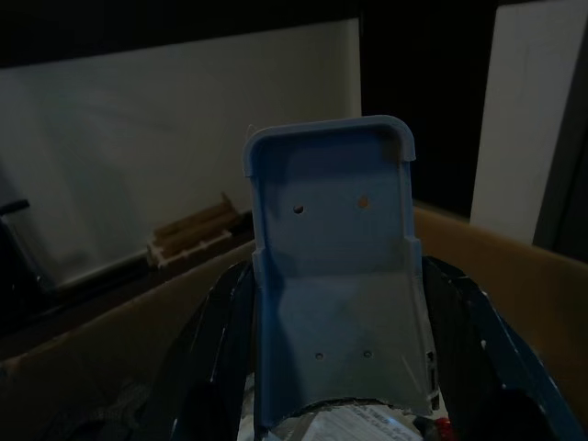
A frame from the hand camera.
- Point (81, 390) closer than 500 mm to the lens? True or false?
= True
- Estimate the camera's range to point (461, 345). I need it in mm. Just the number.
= 79
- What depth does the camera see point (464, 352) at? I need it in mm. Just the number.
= 78
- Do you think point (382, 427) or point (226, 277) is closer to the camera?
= point (226, 277)
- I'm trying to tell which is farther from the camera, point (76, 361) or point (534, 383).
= point (76, 361)
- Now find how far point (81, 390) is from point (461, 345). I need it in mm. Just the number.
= 274
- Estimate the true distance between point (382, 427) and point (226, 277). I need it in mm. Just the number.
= 156
